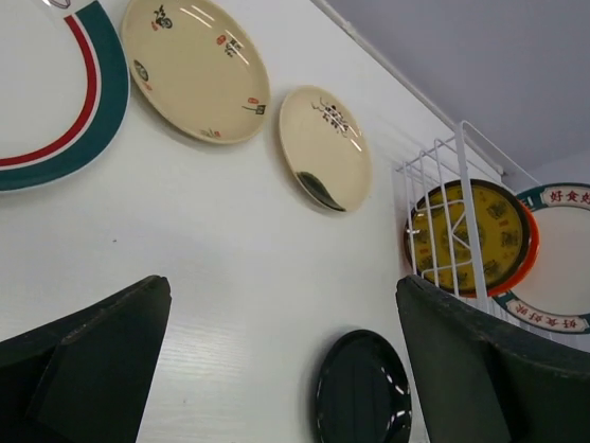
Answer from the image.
Input: If I'm looking through this camera, how far away is the spot at (5, 386), in m?
Output: 0.07 m.
Input: The spot at (471, 104) — depth, in m?
Output: 0.76 m.
Input: The spot at (225, 401): less than 0.7 m from camera?
Output: Yes.
Input: Camera distance of the spot at (542, 84), in m?
Output: 0.70 m.
Input: Straight-line distance, the spot at (5, 386) to the spot at (225, 401), in m?
Output: 0.27 m.
Input: is the camera less than 0.51 m away from the spot at (230, 429)
Output: Yes.
Input: Not the pixel distance, the real one: how far is the spot at (101, 117) from the spot at (471, 104), in m?
Output: 0.66 m.
